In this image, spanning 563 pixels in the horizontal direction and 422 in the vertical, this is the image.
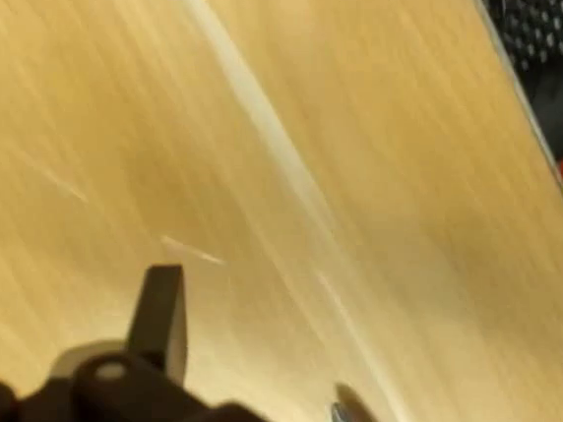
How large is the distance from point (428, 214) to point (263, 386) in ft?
0.248

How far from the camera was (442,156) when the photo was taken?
0.179m

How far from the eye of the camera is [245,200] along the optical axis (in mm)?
193

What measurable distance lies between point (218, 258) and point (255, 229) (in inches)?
0.56

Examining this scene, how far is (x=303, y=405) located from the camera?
21.8 centimetres

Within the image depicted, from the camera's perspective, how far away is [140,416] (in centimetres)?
10.2

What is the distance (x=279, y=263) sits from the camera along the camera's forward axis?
0.656ft

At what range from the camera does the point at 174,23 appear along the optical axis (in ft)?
0.577

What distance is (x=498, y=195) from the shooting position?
0.181m

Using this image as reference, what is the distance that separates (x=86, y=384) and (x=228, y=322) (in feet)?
0.332

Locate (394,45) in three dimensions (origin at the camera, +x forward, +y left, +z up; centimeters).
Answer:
(17.0, -2.6, 3.8)

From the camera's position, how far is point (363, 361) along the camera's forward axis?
0.208 meters

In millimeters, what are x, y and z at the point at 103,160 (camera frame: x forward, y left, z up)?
(194, 47, 13)

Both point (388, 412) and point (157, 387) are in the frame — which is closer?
point (157, 387)

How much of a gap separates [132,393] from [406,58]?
10.3 cm

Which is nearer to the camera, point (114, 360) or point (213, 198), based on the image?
point (114, 360)

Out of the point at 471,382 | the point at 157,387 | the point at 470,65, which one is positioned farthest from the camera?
the point at 471,382

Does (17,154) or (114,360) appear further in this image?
(17,154)

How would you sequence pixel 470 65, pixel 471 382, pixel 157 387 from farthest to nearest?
pixel 471 382 → pixel 470 65 → pixel 157 387

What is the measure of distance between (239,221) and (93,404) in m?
0.095

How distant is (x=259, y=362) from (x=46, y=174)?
0.268 feet

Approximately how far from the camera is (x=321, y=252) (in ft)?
0.643

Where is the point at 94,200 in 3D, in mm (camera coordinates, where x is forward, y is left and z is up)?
(199, 51, 3)
